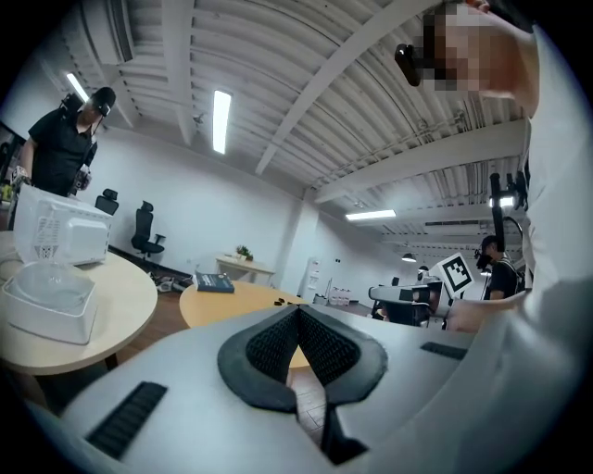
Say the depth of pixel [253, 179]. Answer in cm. Seen from the camera, pixel [253, 179] lies at a depth of 305.3cm.
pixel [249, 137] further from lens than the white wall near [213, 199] no
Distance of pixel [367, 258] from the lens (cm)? The range from the camera to pixel [367, 258] is 513.0cm.
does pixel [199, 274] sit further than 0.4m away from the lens yes
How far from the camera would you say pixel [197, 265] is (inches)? Seen from the camera, pixel [197, 265] lies at a depth of 100.2in.
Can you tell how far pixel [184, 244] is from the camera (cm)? The z-distance from the camera to pixel [184, 244] is 241.3cm.
